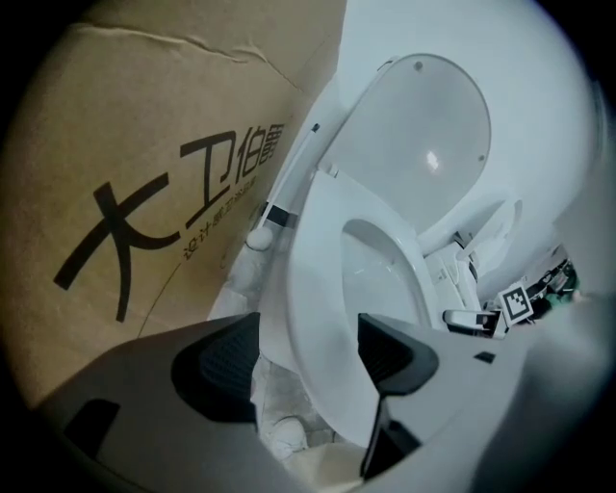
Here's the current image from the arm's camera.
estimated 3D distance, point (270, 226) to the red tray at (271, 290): not in frame
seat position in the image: (328, 250)
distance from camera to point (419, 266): 301 millimetres
